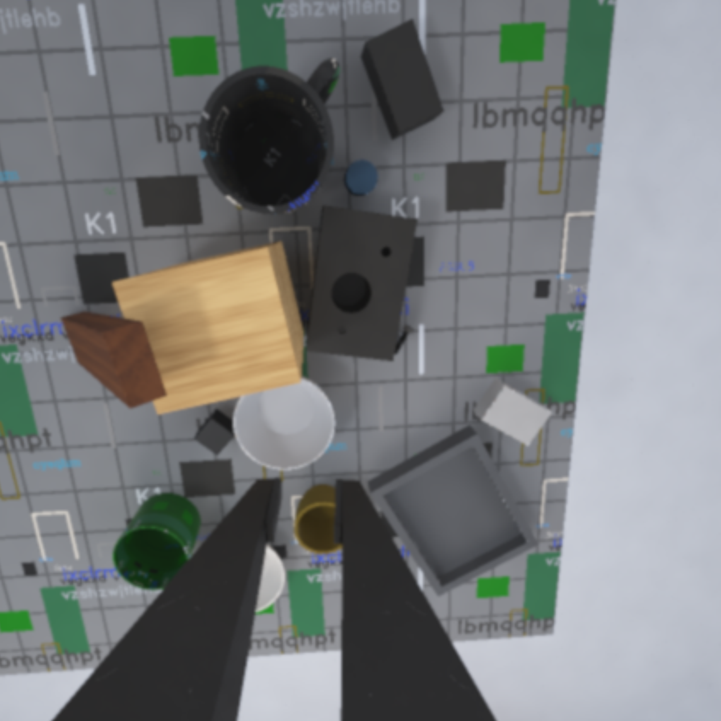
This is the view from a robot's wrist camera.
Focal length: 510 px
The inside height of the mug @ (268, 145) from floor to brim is 10.5 centimetres.
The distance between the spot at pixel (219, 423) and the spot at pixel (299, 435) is 7.4 centimetres.
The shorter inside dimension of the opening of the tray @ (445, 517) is 9.6 centimetres.
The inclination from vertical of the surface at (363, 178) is 90°.
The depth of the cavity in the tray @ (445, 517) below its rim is 1.5 centimetres.
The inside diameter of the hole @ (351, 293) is 3.1 centimetres.
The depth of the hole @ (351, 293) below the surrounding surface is 4.2 centimetres.
